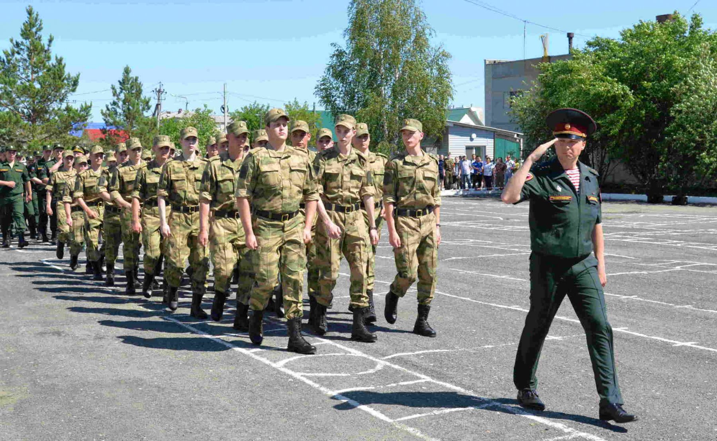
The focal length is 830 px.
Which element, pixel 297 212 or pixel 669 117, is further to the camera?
pixel 669 117

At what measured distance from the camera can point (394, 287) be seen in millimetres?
8688

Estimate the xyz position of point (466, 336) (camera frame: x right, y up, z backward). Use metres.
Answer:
(1.10, -1.18, -8.45)

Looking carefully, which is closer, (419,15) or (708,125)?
(708,125)

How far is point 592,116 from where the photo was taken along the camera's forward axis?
121ft

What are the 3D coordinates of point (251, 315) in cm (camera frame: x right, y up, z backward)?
(-103, -91, -801)

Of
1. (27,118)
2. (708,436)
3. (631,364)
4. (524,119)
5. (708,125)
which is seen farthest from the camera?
(27,118)

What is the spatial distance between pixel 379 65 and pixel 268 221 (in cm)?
4656

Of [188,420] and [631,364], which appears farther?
[631,364]

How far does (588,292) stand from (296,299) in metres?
2.93

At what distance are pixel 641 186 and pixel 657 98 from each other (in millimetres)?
5453

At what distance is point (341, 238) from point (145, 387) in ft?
8.55

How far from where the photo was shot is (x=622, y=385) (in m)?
6.57

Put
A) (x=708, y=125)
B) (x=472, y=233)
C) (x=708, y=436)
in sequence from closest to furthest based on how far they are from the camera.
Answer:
(x=708, y=436)
(x=472, y=233)
(x=708, y=125)

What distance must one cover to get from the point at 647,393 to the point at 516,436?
60.7 inches

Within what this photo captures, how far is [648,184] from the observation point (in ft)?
121

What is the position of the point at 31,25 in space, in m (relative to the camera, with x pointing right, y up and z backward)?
(-20.42, 12.19, -51.91)

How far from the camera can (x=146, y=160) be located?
1219 cm

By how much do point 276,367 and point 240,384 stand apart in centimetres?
59

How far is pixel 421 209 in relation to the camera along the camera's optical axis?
8297 mm

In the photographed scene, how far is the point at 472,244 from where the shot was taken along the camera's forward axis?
1803cm

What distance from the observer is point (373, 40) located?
52.7 meters

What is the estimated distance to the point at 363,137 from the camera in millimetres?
9367
